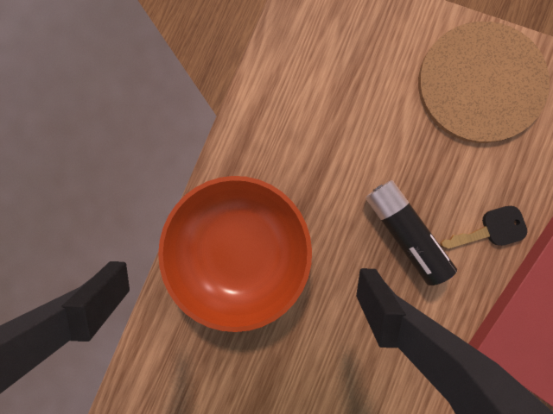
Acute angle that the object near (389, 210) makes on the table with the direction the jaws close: 54°
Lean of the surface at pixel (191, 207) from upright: 31°
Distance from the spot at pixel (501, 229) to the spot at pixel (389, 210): 8.2cm
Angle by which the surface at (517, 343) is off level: 0°
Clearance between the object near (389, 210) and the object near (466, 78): 5.5cm
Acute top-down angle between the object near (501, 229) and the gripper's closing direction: 19°
